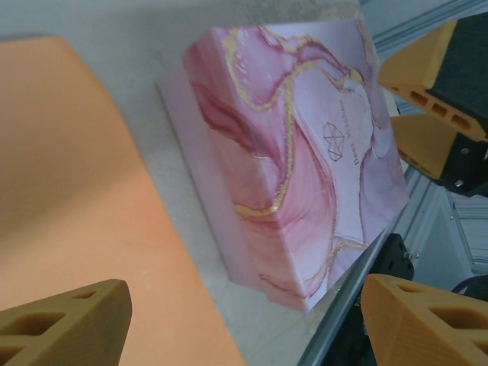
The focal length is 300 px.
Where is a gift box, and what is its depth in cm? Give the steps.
Location: (277, 107)
Edges: (253, 26), (337, 278)
Size in the image = √((337 − 253)² + (278 − 26)²) = 266 px
Actual size ≈ 14.7 cm
Distance = focal length × actual size / size in the image = 300 × 14.7 / 266 = 16.6 cm
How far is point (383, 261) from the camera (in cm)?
33.5
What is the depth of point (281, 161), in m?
0.15
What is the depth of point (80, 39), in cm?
16.0
